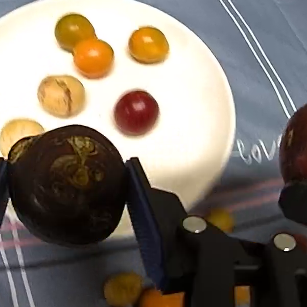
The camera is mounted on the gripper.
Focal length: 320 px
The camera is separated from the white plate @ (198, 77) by 0.31 meters.
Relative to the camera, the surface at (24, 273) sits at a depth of 0.22 meters.
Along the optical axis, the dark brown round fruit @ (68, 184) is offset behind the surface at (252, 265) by 0.02 meters.
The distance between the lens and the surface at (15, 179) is 0.10 meters.
